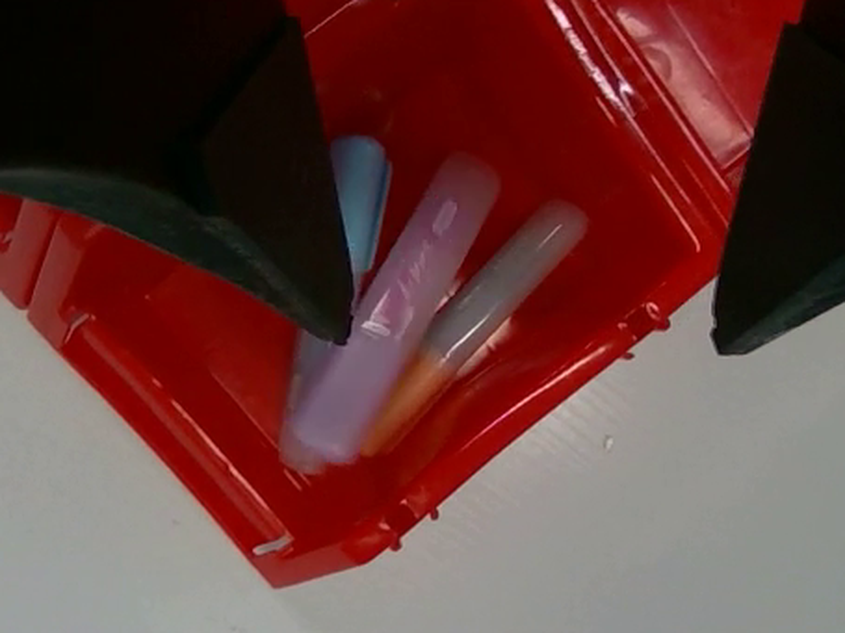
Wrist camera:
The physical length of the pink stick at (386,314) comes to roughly 11.3 centimeters.
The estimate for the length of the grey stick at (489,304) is 10.7 centimeters.
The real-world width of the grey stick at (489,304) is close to 1.9 centimeters.
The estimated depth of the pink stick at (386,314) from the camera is 24.2 centimeters.
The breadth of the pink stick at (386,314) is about 2.2 centimeters.
